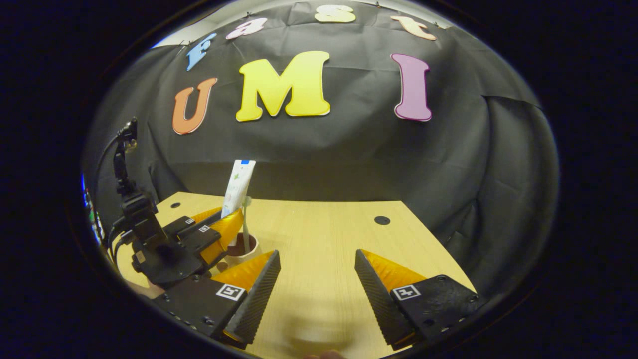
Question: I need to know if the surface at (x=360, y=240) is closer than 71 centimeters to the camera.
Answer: yes

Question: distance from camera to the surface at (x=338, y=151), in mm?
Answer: 507 millimeters

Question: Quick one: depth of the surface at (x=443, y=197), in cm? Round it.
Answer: 53 centimeters

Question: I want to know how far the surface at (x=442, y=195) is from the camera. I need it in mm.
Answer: 529 millimeters

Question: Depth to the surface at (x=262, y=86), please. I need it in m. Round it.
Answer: 0.43 meters

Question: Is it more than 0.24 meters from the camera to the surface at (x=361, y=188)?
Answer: yes

